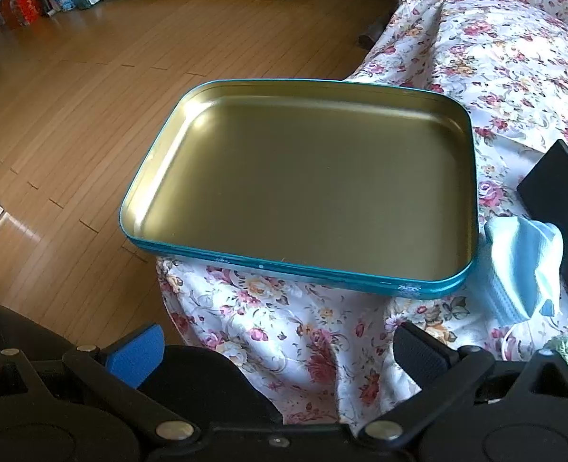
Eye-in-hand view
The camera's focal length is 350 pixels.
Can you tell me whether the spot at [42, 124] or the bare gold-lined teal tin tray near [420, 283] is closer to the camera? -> bare gold-lined teal tin tray near [420, 283]
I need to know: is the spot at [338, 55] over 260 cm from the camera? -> No
